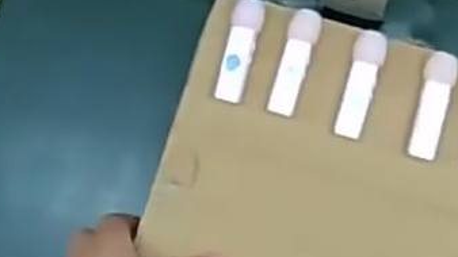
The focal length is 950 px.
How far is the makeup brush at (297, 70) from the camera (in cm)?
56.7
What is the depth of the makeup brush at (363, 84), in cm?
56.3
